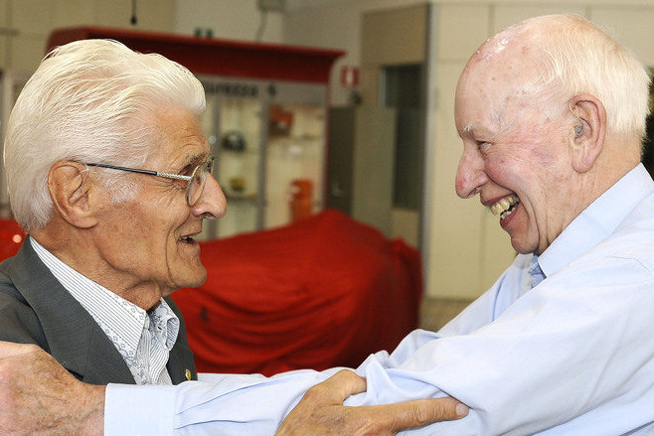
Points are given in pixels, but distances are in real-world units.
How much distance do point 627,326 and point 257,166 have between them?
7.86 m

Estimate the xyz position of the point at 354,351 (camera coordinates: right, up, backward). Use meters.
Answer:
(0.17, -0.81, -5.86)

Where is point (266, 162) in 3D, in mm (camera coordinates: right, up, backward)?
(-559, 517, -8999)

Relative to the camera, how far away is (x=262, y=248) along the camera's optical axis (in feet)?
21.5

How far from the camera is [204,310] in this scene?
18.3 ft

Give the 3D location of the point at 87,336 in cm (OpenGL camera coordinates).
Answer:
(-34, -17, -138)

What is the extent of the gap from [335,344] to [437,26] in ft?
16.8

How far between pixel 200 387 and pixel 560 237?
0.58m

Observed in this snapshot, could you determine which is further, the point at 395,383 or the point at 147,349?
the point at 147,349

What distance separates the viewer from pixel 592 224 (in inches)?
56.6

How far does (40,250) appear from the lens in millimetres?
1491

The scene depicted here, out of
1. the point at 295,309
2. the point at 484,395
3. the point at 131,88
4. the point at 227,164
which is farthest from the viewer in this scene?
the point at 227,164

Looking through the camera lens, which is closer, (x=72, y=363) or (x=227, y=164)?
(x=72, y=363)

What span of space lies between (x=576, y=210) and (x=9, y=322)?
2.75 ft

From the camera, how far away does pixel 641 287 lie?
122 cm

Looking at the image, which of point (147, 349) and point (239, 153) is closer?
point (147, 349)

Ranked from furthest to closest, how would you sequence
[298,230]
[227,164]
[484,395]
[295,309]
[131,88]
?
1. [227,164]
2. [298,230]
3. [295,309]
4. [131,88]
5. [484,395]

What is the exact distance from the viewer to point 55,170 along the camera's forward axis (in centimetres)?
144

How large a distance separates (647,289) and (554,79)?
0.37 metres

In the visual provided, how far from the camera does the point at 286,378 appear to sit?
1.34 m

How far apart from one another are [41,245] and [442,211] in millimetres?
8711

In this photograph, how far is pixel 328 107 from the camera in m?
9.09

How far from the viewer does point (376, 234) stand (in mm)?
7019
